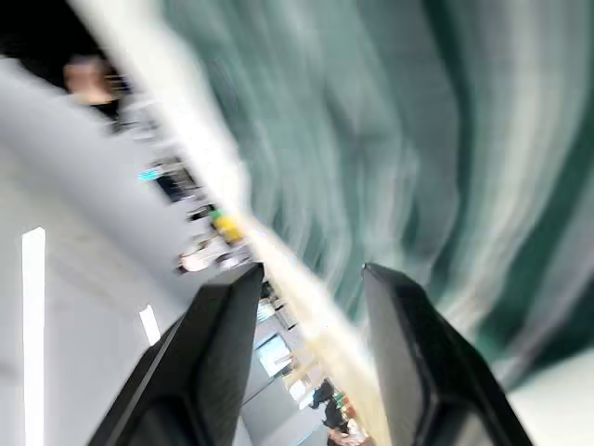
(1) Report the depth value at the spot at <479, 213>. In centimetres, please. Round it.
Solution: 9
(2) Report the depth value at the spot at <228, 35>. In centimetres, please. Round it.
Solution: 16
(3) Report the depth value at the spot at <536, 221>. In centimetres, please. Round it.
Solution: 8
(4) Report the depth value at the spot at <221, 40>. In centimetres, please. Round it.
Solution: 18
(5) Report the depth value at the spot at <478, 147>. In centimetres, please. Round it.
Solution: 8
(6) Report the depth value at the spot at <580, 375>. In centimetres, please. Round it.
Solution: 9
